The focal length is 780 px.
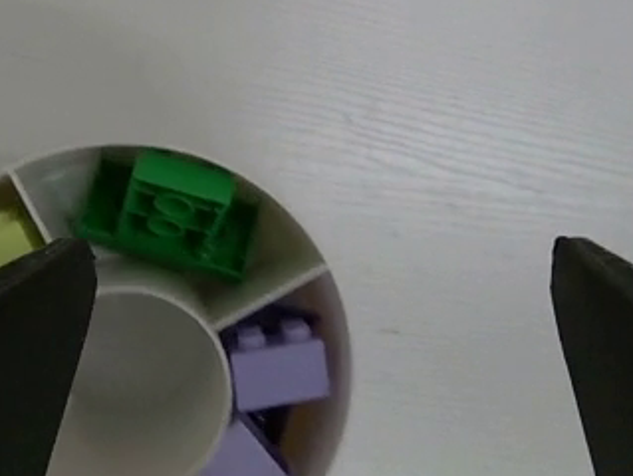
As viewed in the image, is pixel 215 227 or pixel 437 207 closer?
pixel 215 227

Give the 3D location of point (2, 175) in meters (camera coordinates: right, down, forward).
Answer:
(-0.095, -0.019, 0.237)

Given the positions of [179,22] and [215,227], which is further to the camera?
[179,22]

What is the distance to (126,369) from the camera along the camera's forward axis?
0.247 meters

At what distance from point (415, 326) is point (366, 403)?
0.042 m

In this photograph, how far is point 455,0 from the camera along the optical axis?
35.7 cm

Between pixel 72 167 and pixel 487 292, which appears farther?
pixel 487 292

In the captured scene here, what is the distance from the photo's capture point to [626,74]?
1.236ft

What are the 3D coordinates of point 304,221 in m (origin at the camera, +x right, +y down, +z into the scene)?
(-0.005, -0.008, 0.349)

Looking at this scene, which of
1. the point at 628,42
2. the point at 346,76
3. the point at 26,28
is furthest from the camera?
the point at 628,42

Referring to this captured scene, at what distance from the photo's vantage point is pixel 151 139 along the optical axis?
0.333 m

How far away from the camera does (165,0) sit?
33.1cm

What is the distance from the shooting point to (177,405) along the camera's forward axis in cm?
24.3

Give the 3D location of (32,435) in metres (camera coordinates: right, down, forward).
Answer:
(-0.046, 0.032, 0.129)

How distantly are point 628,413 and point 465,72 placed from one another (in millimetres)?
271

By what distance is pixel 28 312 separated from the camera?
0.126 m

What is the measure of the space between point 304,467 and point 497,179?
0.550ft

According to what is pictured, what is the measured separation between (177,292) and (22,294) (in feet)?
0.365

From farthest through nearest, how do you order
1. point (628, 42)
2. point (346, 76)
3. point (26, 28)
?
point (628, 42)
point (346, 76)
point (26, 28)

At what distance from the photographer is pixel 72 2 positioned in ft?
1.061

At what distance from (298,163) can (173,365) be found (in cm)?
13.1

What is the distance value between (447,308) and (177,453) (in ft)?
0.552

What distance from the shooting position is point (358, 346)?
0.357 m
